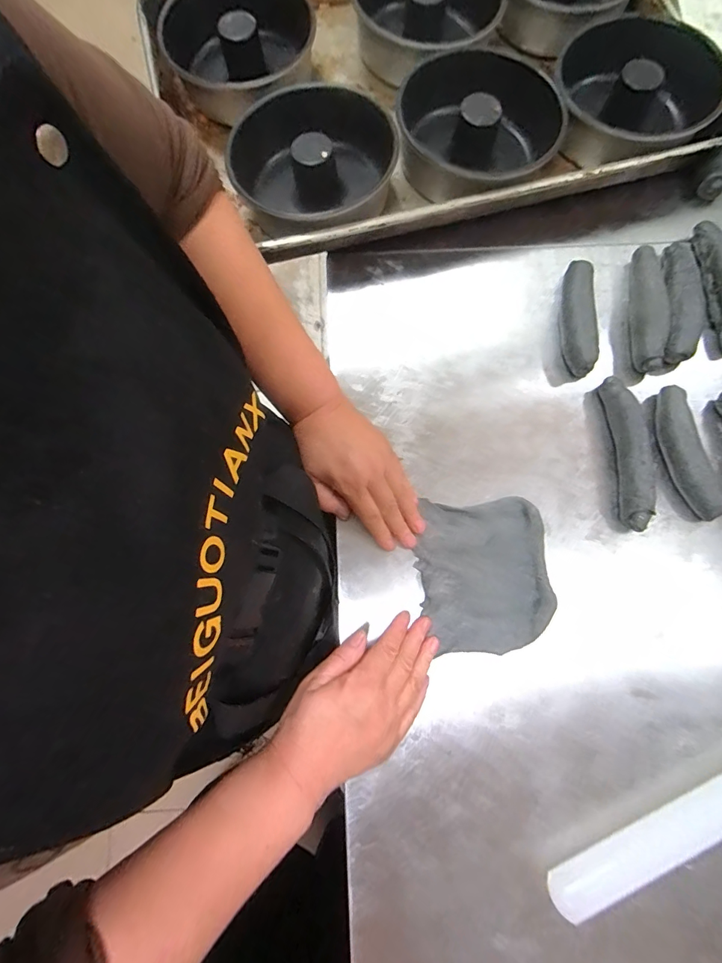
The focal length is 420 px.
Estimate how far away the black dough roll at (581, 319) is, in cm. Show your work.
Edges: (574, 260), (581, 379)
True size ≈ 12.1 cm
Size in the image = √((581 - 574)² + (379 - 260)²) = 119 px
Distance = focal length · true size / size in the image = 420 · 12.1 / 119 = 42.7 cm
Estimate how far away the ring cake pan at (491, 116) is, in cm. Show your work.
Edges: (396, 125), (567, 125)
True size ≈ 18.3 cm
Size in the image = 567 - 396 = 171 px
Distance = focal length · true size / size in the image = 420 · 18.3 / 171 = 44.9 cm
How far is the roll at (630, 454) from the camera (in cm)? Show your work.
Edges: (615, 377), (641, 531)
True size ≈ 15.0 cm
Size in the image = √((641 - 615)² + (531 - 377)²) = 156 px
Distance = focal length · true size / size in the image = 420 · 15.0 / 156 = 40.4 cm
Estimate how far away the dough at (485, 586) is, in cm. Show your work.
Edges: (499, 499), (499, 655)
True size ≈ 14.3 cm
Size in the image = 655 - 499 = 156 px
Distance = focal length · true size / size in the image = 420 · 14.3 / 156 = 38.5 cm
